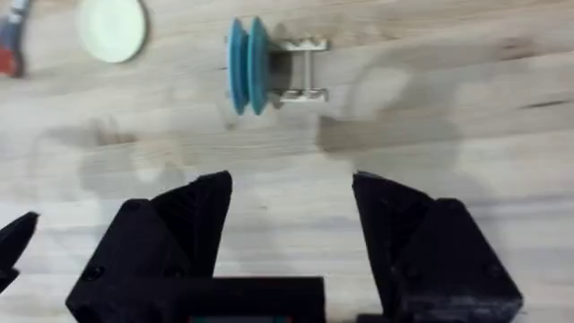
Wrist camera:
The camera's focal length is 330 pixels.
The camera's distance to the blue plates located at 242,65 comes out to 35.9 cm.
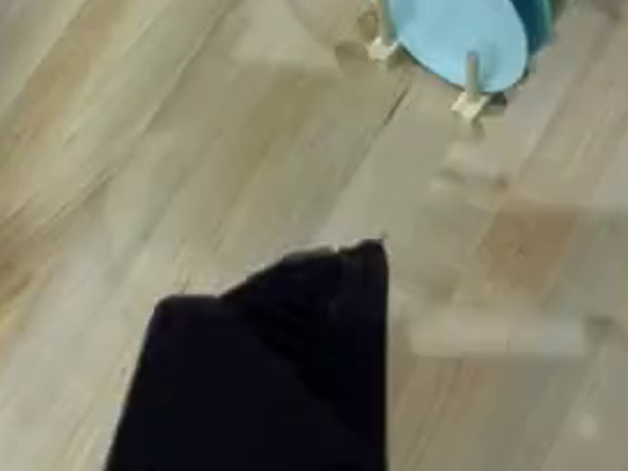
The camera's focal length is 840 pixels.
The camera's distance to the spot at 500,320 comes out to 49.4 cm.
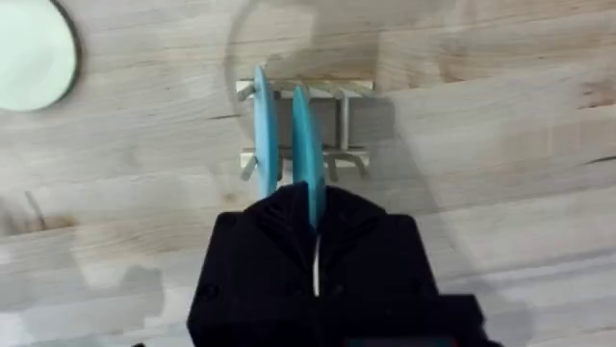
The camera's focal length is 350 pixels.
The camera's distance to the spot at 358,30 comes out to 32.4 cm.
